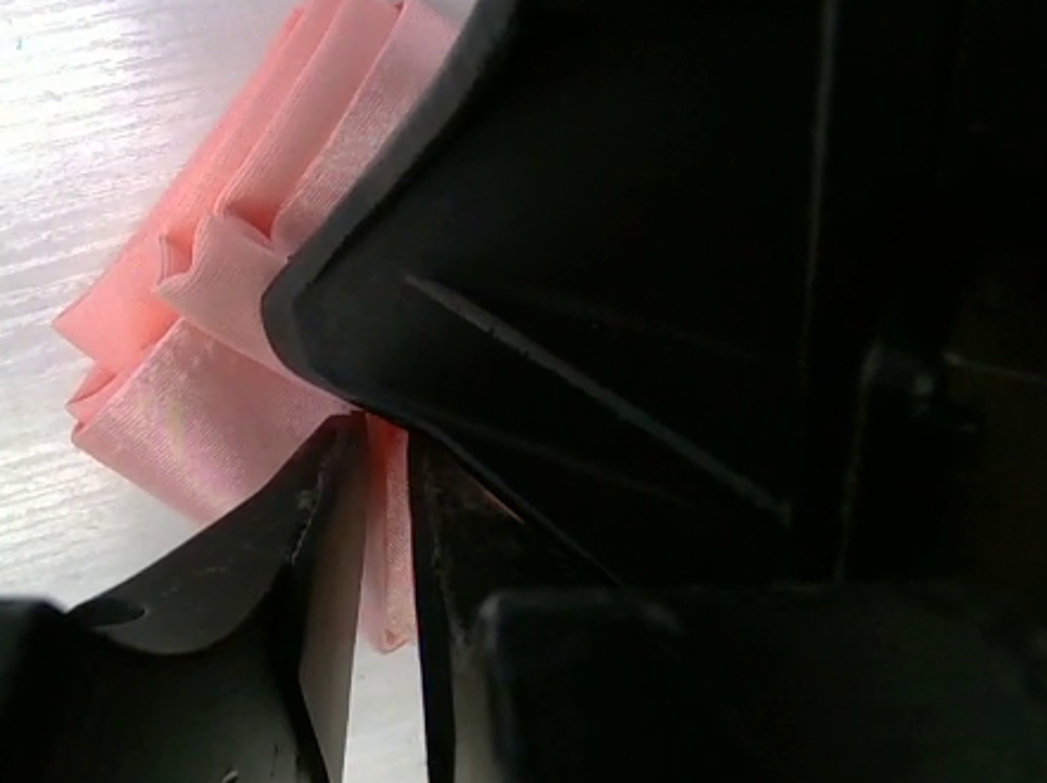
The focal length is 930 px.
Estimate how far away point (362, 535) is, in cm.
15.2
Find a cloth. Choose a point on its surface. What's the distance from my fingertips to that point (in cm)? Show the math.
Where the fingertips would meet: pixel (385, 435), depth ≈ 14.9 cm
Cloth: pixel (186, 404), depth ≈ 14.8 cm
Forward = object depth − fingertip depth = 14.8 − 14.9 = -0.1 cm
Right of the fingertips ≈ -3.2 cm
Down from the fingertips ≈ -0.5 cm
Total distance = √(forward² + right² + down²) = √((-0.1)² + (-3.2)² + (-0.5)²) = 3.2 cm
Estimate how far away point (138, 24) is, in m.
0.146
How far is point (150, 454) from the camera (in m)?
0.154
